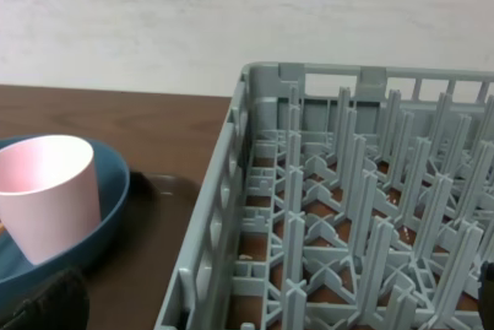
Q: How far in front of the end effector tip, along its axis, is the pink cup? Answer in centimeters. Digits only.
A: 20.2
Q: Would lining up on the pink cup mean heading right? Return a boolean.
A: False
